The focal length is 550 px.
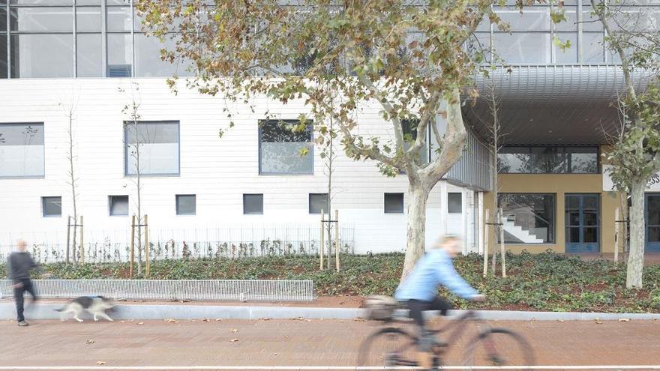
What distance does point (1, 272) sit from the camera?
16.0 meters

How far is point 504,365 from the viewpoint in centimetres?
586

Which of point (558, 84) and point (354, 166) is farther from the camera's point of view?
point (354, 166)

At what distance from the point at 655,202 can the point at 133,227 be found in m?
21.8

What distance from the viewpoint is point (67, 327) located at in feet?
33.3

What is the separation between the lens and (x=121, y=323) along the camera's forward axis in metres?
10.5

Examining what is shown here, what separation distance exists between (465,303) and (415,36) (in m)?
9.26

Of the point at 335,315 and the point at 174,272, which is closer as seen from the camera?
the point at 335,315

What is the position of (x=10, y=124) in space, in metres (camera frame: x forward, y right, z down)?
(20.84, -12.08, -2.30)

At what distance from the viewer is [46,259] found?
19.8 metres

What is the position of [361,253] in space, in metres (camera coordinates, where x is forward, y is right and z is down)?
(20.47, 1.16, 2.54)

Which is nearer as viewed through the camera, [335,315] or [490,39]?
[335,315]

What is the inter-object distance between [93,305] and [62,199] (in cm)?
1125

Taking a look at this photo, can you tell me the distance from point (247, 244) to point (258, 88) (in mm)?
9437

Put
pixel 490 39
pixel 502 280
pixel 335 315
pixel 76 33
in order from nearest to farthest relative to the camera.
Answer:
1. pixel 335 315
2. pixel 502 280
3. pixel 490 39
4. pixel 76 33

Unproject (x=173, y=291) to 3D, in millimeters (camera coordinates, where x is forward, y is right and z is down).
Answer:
(11969, -3398, 2314)

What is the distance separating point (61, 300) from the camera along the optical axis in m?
12.1

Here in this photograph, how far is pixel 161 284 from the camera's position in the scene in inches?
472

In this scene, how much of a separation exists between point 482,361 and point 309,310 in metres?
4.53

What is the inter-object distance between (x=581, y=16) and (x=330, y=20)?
40.5ft

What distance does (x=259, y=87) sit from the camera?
11.9 meters

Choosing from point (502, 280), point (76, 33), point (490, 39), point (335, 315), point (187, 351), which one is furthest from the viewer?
point (76, 33)

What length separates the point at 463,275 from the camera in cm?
1362
